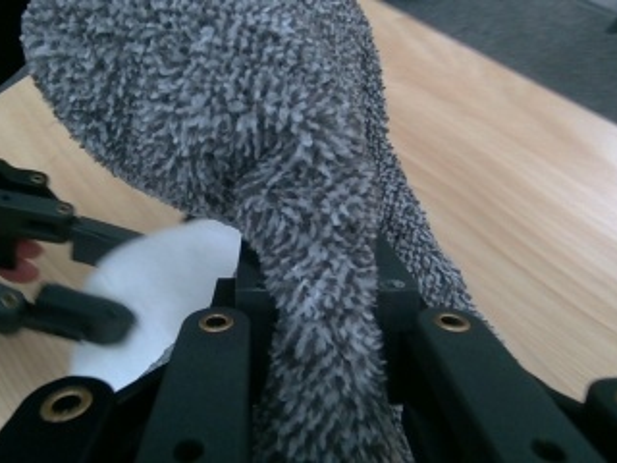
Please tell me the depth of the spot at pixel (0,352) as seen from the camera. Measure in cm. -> Estimated at 25.1 centimetres.
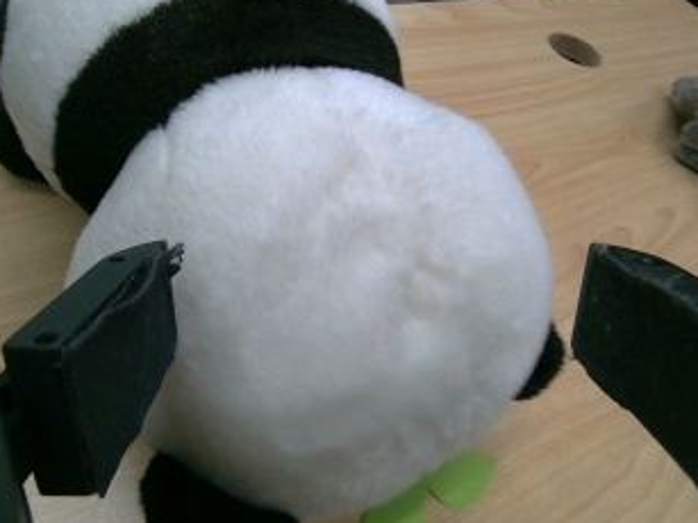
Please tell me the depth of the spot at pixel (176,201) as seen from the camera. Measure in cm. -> Estimated at 11.0 centimetres.
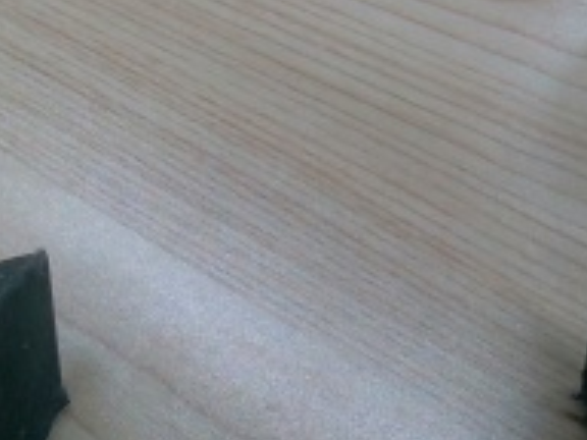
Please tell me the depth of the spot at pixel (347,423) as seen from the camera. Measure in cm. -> Estimated at 9.7 centimetres.
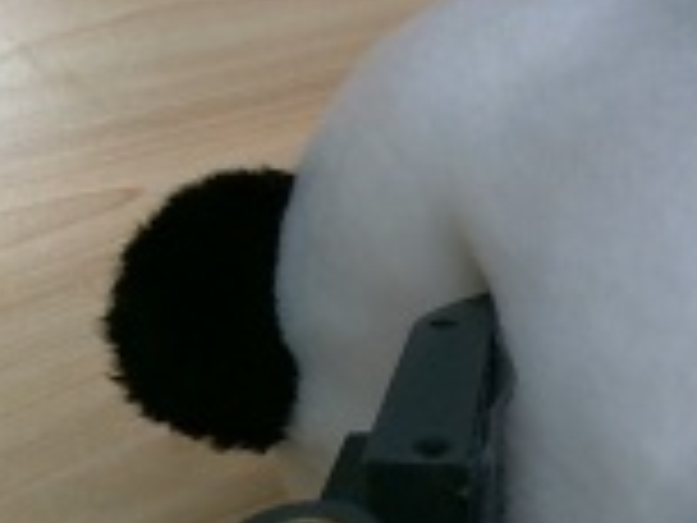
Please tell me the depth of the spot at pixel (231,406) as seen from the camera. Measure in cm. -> Estimated at 14.5 centimetres.
